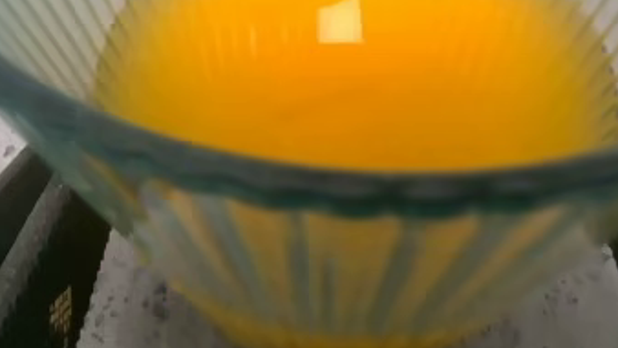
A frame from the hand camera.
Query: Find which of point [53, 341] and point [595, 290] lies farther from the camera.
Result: point [595, 290]
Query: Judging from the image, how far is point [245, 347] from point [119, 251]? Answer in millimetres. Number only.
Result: 38
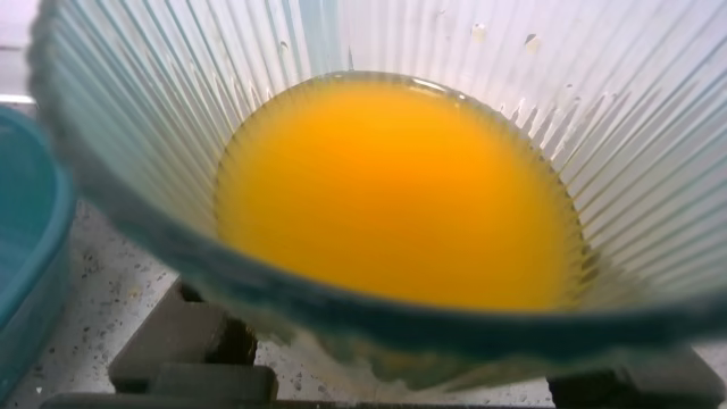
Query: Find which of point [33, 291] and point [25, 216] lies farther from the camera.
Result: point [25, 216]
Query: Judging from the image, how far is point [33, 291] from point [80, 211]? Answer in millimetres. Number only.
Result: 119
